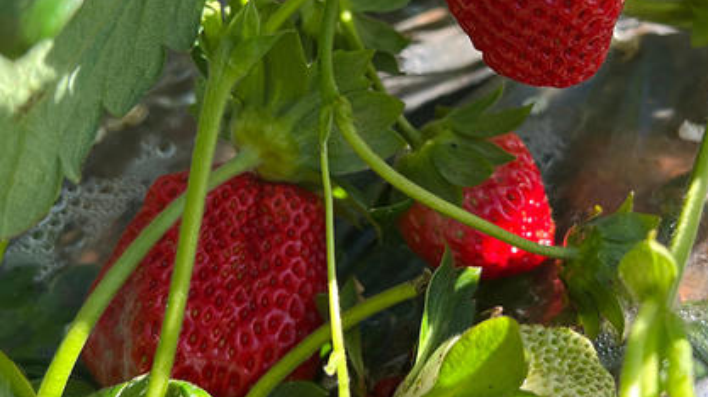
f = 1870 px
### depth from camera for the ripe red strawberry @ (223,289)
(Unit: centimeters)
32cm

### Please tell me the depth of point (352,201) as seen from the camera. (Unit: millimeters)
347mm

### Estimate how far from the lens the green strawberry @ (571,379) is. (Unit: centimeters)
30cm

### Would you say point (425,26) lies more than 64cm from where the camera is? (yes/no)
No

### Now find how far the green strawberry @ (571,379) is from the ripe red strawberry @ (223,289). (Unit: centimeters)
7cm

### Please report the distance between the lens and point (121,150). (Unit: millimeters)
403mm

